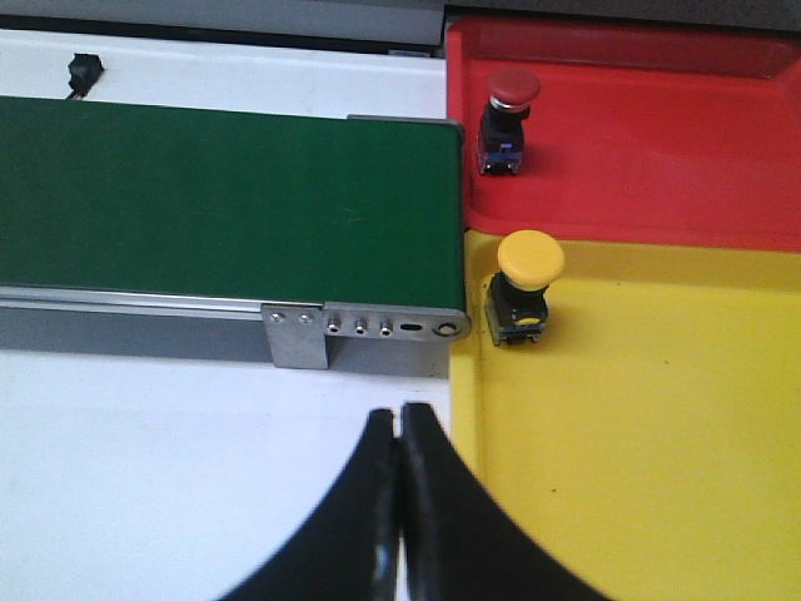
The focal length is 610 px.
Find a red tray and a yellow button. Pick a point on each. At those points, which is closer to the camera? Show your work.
Red tray: pixel (663, 132), depth ≈ 52.0 cm
Yellow button: pixel (530, 256), depth ≈ 34.2 cm
Compare the depths: 34.2 < 52.0
Answer: yellow button
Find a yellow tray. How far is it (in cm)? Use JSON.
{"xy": [635, 437], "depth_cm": 36.1}
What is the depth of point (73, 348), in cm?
38.5
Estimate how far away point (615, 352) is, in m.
0.39
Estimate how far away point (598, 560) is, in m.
0.32
